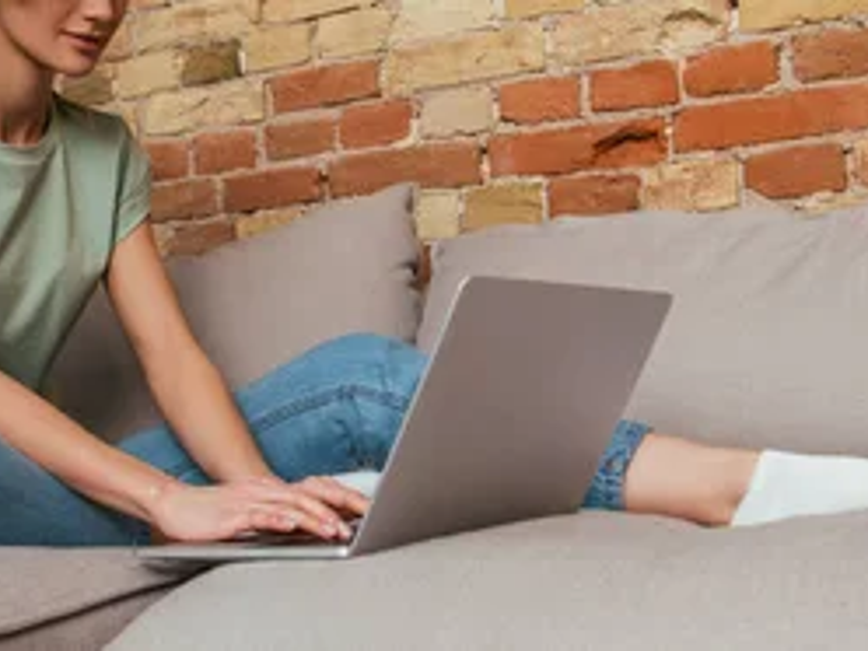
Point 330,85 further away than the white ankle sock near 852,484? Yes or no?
Yes
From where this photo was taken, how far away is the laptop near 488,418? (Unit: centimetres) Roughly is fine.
207 centimetres
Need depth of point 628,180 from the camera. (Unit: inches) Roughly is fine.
128 inches
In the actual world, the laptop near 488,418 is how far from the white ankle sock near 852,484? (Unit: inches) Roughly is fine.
15 inches
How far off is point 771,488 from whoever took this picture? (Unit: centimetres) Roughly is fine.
228 centimetres
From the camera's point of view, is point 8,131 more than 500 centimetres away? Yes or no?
No
